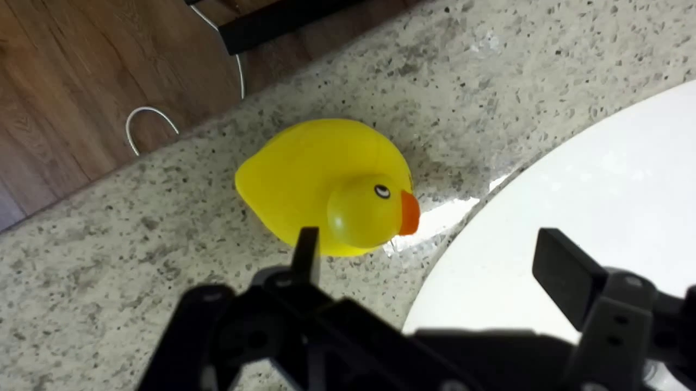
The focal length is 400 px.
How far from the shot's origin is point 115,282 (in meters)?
0.24

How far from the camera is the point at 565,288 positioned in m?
0.14

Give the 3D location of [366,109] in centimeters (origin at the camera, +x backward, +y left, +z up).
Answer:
(-22.2, -0.9, 4.9)

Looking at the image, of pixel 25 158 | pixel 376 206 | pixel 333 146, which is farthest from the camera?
pixel 25 158

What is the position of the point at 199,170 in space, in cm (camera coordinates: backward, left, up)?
(-22.7, 8.6, 1.5)

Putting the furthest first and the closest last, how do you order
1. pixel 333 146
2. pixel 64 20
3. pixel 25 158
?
pixel 25 158
pixel 64 20
pixel 333 146

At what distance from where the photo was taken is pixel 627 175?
0.23 meters

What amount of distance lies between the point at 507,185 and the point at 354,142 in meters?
0.10

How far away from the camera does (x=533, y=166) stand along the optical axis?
229 mm

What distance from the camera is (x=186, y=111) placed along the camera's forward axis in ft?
3.46

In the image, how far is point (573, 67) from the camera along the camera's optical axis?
21.5 cm

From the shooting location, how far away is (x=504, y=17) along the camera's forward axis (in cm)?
21.1

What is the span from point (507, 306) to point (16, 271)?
30.8cm

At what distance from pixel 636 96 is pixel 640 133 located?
0.072 ft

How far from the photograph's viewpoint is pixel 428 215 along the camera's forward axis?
23.5 cm

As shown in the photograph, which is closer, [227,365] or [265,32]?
[227,365]

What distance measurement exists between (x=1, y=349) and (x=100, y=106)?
0.96m

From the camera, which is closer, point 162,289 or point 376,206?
point 376,206

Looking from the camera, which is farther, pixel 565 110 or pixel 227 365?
pixel 565 110

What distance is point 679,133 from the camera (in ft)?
0.74

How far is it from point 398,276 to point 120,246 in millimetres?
167

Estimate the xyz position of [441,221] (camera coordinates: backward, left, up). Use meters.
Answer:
(-0.236, -0.054, -0.015)

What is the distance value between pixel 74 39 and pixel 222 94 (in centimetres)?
38.4
